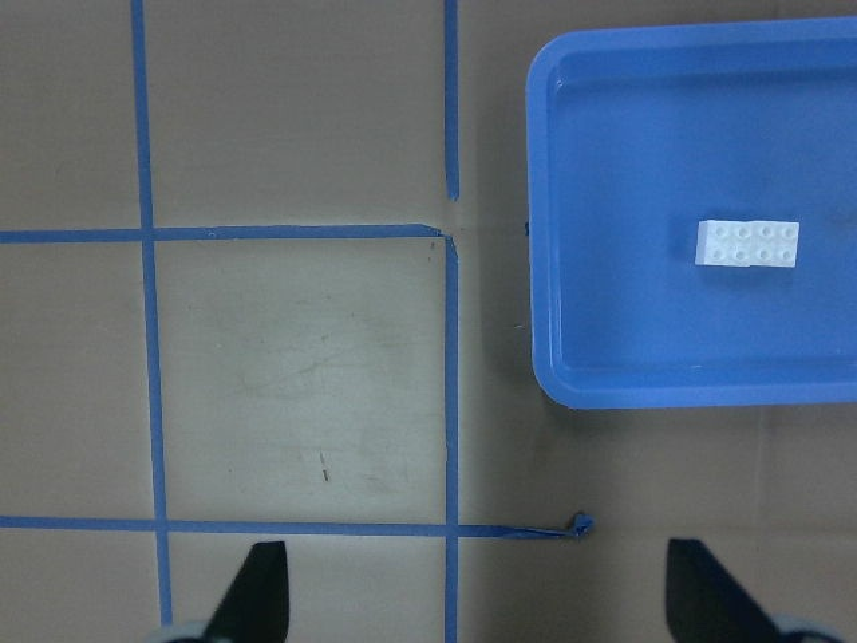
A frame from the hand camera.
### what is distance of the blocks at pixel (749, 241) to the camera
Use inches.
Depth: 17.5 in.

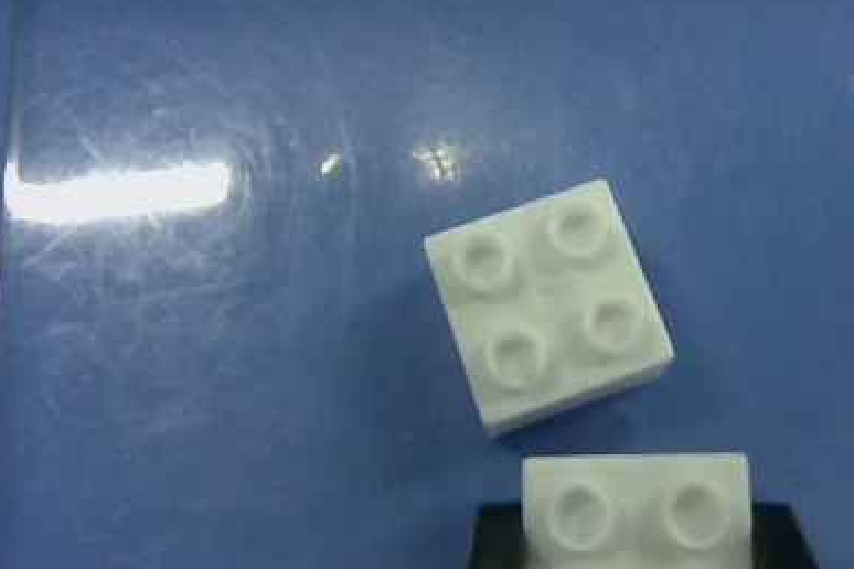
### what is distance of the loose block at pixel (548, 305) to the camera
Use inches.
Depth: 6.5 in.

